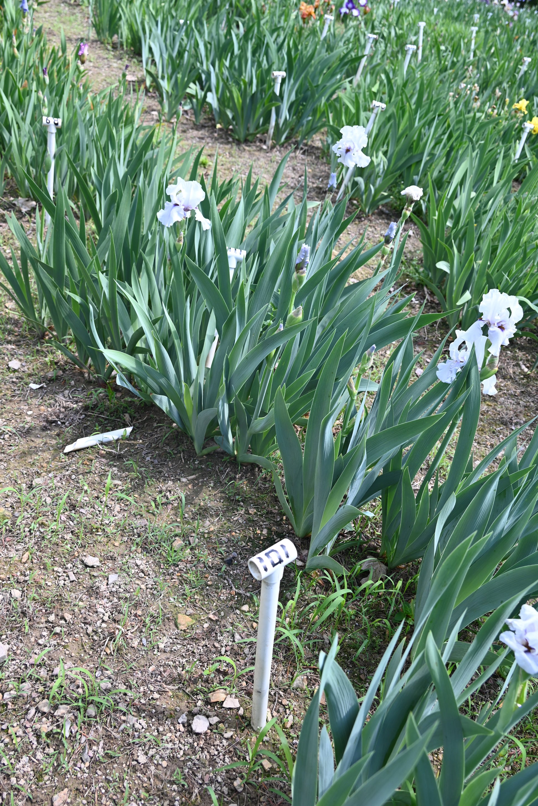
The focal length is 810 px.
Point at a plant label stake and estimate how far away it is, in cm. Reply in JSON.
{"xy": [267, 620], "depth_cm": 122.7}
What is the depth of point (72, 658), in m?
1.46
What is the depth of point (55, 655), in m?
1.46
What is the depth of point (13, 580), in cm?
156.1
